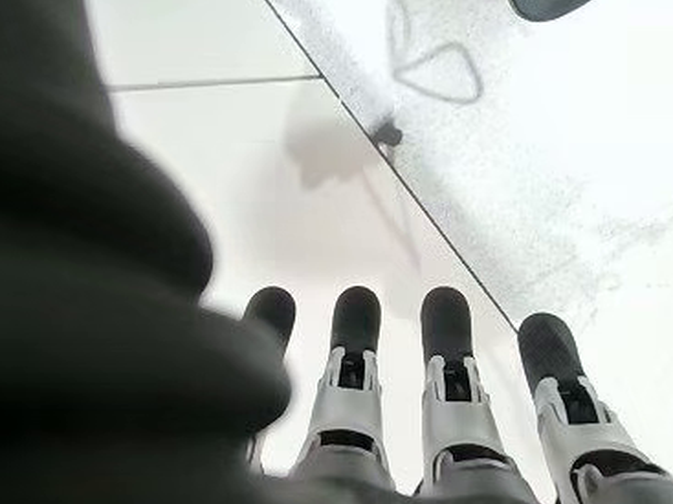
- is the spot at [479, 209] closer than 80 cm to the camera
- yes
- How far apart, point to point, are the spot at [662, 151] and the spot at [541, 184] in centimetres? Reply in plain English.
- They're about 11.0 cm apart.
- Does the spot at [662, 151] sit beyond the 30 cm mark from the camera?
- yes
